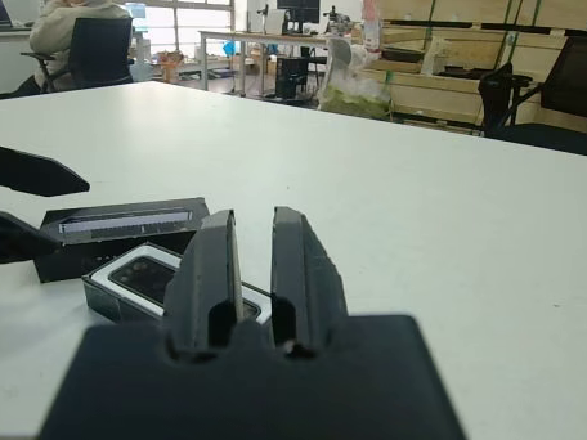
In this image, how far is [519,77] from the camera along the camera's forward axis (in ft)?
7.346

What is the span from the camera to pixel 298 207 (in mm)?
355

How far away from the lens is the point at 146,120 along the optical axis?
0.627m

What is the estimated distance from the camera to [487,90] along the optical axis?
2211mm

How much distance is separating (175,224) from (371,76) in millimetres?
2920

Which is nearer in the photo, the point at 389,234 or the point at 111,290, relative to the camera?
the point at 111,290

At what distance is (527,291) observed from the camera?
0.263m

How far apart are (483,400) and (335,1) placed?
16.069 feet

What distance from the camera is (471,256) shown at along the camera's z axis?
0.978 feet

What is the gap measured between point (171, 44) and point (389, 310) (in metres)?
5.327

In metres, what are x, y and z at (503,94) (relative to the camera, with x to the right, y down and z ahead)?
(1.149, -0.687, 2.231)

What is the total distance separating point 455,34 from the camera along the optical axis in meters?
2.910

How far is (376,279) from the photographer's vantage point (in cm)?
26.1

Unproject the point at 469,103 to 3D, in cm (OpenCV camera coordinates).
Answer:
(113.8, -75.7, 263.0)

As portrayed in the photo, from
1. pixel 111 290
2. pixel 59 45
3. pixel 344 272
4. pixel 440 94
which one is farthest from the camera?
pixel 440 94

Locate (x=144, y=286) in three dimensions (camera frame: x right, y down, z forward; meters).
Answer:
(-0.081, 0.036, 0.201)

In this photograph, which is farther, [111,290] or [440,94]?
[440,94]

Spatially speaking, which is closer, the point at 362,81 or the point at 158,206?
the point at 158,206

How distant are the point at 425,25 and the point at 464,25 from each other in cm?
27.3

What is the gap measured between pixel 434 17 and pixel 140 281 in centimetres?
339.4

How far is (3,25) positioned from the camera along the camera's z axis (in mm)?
2438

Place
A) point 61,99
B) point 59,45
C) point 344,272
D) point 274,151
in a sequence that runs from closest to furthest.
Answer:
point 344,272 → point 274,151 → point 61,99 → point 59,45

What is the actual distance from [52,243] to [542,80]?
9.575ft
